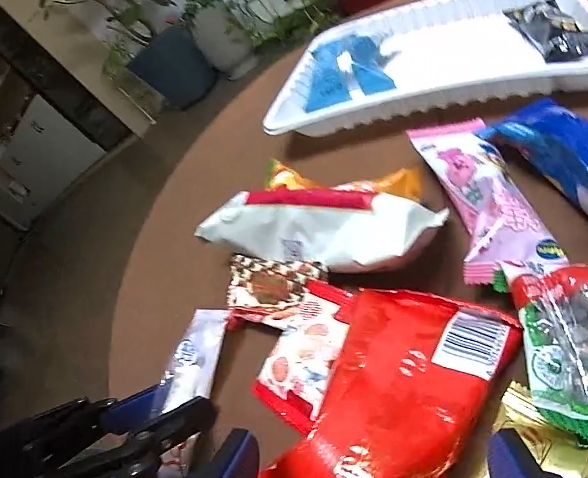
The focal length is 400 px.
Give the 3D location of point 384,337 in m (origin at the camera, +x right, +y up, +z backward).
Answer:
(0.034, -0.036, -0.142)

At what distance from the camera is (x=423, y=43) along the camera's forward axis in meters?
0.328

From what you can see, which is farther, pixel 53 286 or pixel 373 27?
pixel 53 286

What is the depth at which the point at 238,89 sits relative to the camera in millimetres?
2181

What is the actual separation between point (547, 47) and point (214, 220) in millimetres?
243

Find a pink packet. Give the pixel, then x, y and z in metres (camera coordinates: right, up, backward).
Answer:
(486,194), at (0.083, 0.023, -0.160)

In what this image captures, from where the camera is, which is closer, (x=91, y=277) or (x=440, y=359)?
(x=440, y=359)

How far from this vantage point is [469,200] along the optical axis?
0.169 metres

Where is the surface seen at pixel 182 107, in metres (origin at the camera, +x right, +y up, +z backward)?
(-0.781, 0.926, -2.560)

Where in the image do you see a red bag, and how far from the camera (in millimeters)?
[389,433], 111 millimeters

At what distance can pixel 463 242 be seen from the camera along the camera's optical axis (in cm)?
17.6

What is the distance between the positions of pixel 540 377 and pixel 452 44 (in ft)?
0.998

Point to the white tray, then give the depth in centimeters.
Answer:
(435,104), 24.9 centimeters

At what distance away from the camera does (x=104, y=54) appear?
8.474ft

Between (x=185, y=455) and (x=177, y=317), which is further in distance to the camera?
(x=177, y=317)

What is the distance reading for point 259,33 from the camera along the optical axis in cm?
205.7

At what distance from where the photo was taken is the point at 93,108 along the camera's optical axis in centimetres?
284.7

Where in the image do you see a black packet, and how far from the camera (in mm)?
[557, 37], 191 mm

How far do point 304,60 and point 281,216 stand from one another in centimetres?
21.5

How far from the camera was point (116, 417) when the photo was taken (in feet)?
0.674

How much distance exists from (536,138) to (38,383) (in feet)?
8.169
